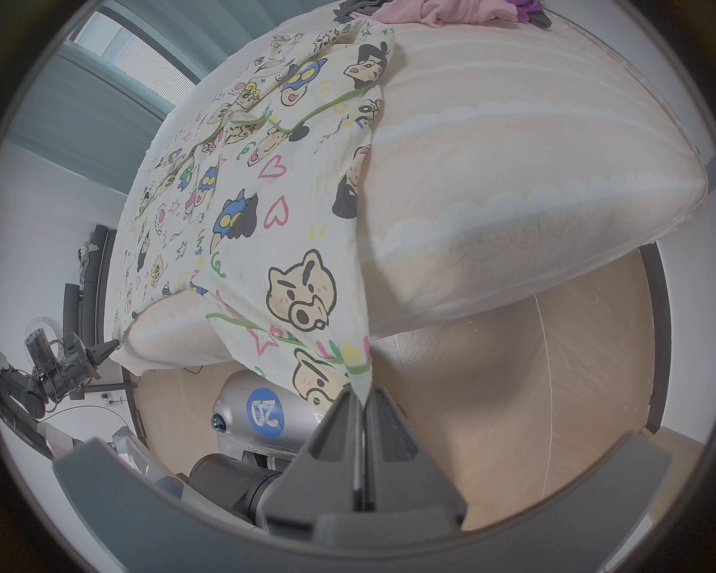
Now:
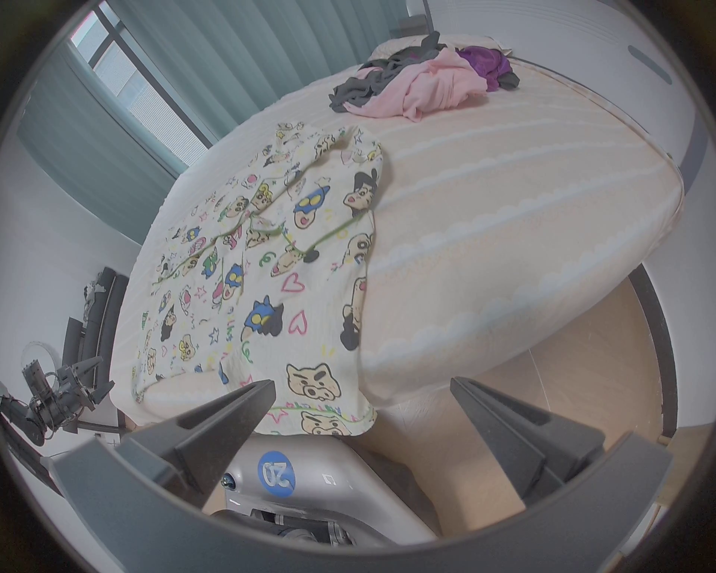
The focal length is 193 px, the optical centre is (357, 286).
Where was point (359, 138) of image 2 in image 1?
[367, 31]
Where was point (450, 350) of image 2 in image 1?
[489, 242]
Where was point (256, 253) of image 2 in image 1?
[235, 148]
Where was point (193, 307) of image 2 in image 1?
[166, 224]
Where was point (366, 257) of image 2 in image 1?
[372, 124]
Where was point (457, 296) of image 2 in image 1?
[497, 173]
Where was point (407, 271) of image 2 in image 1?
[427, 140]
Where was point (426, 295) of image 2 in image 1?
[454, 167]
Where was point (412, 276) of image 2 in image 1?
[435, 145]
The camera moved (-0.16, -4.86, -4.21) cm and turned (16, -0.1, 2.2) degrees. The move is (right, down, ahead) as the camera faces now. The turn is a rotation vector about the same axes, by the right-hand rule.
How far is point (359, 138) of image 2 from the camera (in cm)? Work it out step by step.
In image 1: (367, 31)
Lens distortion: too large to triangulate
Depth ≈ 24.0 cm
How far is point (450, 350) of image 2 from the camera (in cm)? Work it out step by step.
In image 1: (489, 242)
Lens distortion: too large to triangulate
Depth ≈ 13.2 cm
